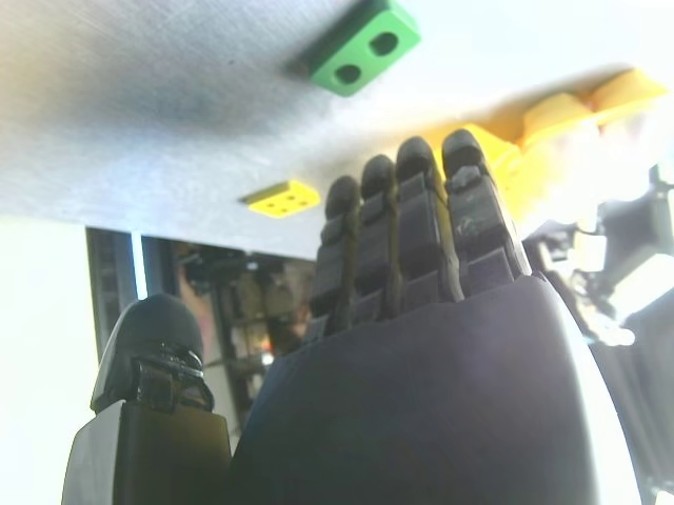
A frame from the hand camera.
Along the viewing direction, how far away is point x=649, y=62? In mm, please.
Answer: 201 mm
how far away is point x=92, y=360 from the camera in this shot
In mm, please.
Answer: 372 mm
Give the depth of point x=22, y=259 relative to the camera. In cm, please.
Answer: 33.6 cm
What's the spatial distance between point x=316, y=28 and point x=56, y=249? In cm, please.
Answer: 39.3 cm
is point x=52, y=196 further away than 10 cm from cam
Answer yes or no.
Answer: yes
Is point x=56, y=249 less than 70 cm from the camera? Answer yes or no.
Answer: yes
